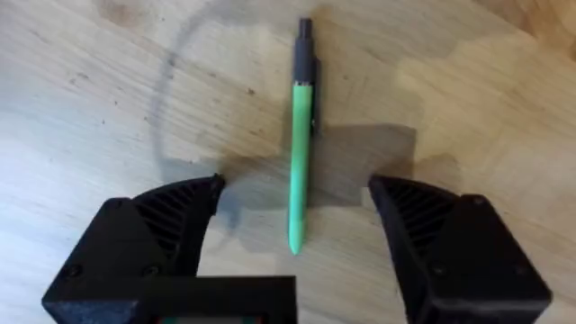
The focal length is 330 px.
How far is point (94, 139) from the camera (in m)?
0.19
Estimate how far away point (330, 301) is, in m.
0.25
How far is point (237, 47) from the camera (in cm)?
17.6
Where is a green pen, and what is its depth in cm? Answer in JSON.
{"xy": [301, 143], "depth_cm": 18.2}
